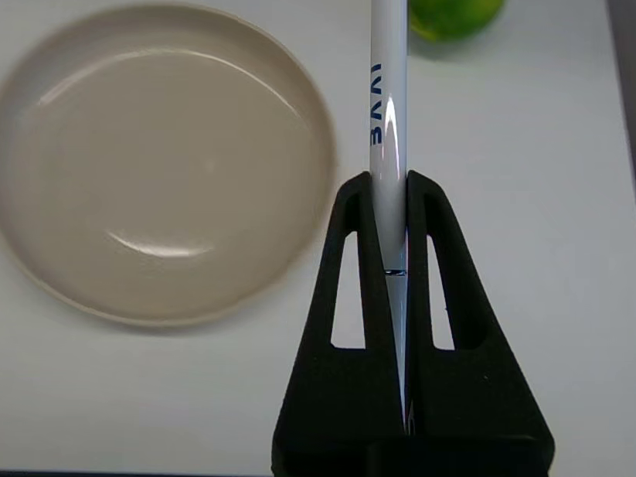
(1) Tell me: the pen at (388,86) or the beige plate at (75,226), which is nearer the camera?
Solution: The pen
